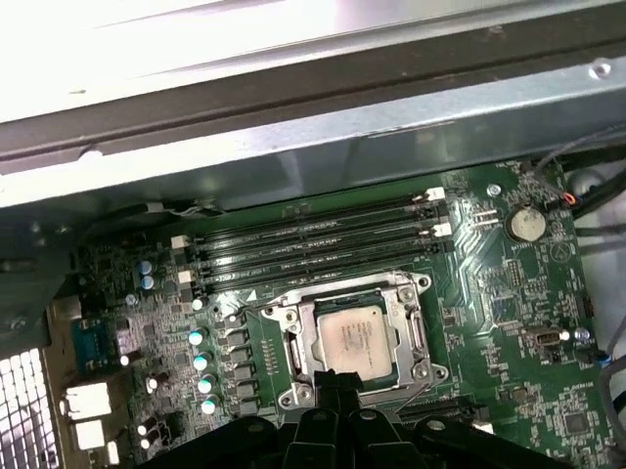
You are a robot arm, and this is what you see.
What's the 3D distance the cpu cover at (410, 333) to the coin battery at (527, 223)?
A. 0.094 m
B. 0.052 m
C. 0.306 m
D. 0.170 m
A. 0.094 m
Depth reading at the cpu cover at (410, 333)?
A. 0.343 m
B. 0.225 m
B. 0.225 m
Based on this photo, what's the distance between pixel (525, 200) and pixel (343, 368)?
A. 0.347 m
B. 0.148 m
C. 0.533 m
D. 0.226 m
B. 0.148 m
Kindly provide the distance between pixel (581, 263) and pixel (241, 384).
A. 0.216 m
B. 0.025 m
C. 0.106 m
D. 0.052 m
A. 0.216 m
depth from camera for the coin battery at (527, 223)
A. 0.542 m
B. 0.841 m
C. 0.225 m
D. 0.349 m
C. 0.225 m
